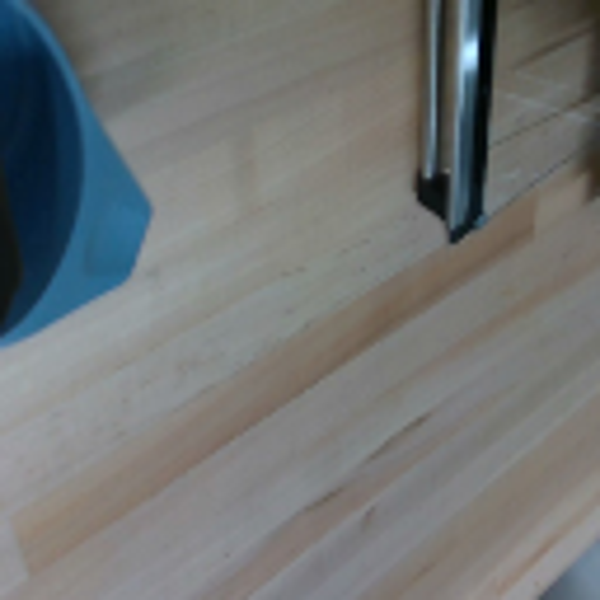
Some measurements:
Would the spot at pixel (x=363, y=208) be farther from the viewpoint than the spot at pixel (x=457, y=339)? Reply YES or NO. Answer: NO
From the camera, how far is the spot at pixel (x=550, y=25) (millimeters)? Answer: 387 mm
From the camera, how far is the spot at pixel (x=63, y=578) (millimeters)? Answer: 332 mm
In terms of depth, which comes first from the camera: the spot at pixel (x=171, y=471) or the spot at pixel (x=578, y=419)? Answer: The spot at pixel (x=171, y=471)
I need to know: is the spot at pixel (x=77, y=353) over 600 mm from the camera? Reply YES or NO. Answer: NO
